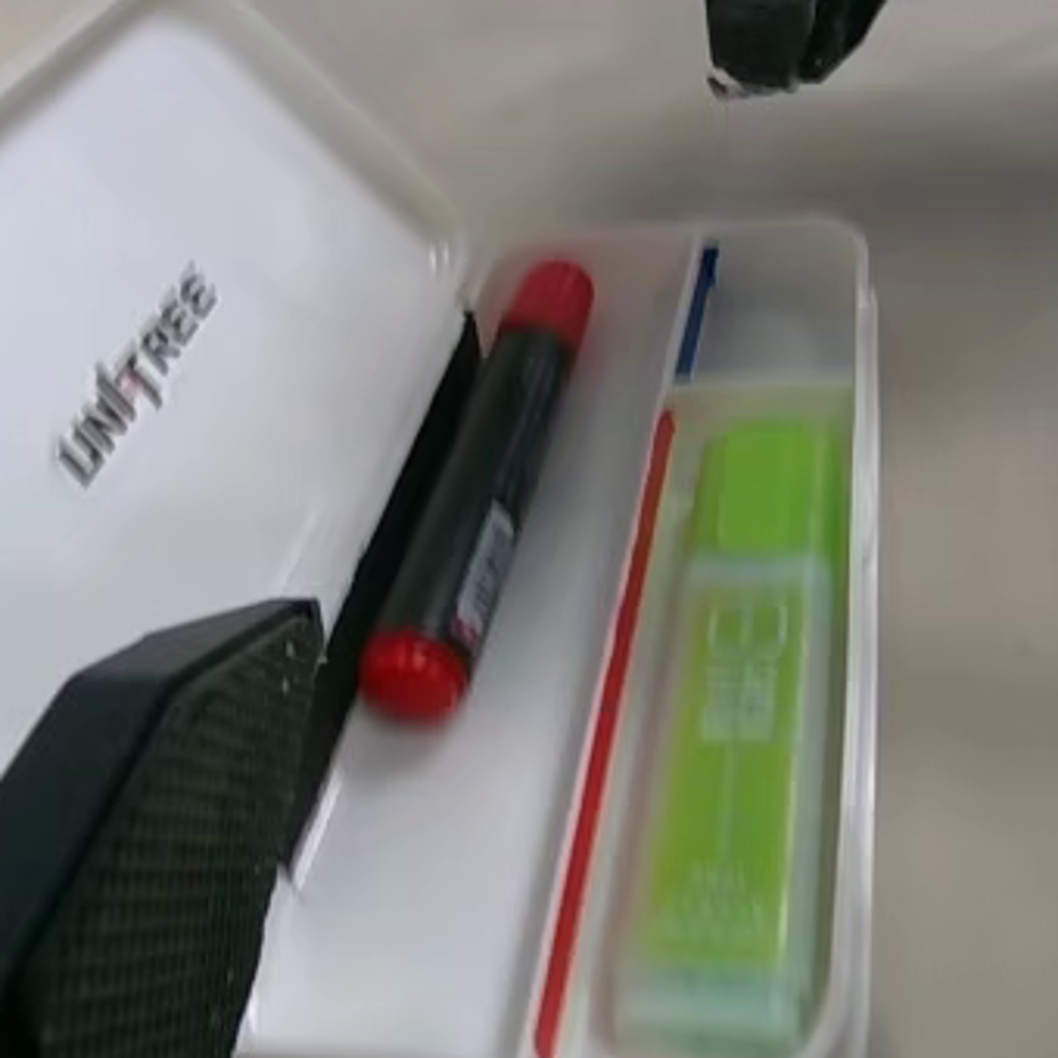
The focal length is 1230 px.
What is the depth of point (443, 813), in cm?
18.2
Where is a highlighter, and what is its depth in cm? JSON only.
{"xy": [720, 947], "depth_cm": 15.3}
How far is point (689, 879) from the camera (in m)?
0.160
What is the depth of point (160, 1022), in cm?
7.0
